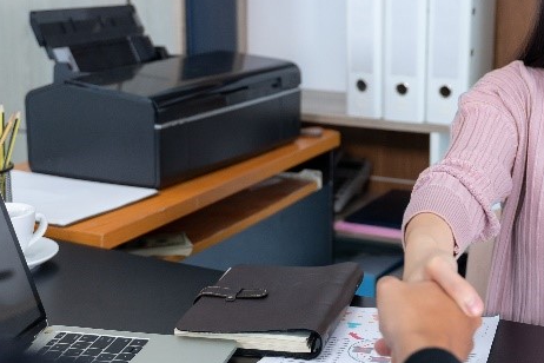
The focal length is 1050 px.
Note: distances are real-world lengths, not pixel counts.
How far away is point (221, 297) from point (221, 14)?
179 centimetres

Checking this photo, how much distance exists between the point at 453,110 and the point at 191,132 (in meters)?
0.69

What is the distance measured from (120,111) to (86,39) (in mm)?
292

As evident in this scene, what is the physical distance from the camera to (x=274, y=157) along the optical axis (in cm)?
255

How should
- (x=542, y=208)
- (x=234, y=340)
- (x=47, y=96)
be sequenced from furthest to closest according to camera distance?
(x=47, y=96), (x=542, y=208), (x=234, y=340)

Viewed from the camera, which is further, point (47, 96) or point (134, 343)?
point (47, 96)

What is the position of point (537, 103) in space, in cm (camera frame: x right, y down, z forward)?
(44, -13, 171)

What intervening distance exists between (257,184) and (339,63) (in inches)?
21.6

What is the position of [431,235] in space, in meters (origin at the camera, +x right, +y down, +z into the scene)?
(0.22, 0.07, 1.46)

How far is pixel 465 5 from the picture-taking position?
2.50 meters

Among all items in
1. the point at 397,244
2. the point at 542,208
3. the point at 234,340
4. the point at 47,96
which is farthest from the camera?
the point at 397,244

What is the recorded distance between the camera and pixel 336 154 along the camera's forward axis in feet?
9.56

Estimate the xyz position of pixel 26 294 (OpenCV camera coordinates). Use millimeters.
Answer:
(-307, 140, 1333)

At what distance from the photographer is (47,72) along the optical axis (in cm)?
328

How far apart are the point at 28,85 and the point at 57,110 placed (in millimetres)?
1068

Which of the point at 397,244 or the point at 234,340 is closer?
the point at 234,340

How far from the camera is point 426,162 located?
9.74 feet

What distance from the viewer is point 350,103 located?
2710mm

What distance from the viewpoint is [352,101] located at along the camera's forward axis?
2709 mm

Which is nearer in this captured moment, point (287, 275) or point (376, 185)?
point (287, 275)

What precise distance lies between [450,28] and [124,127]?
85cm

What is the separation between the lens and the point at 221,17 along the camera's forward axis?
302 cm

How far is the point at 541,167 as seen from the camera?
5.58 ft
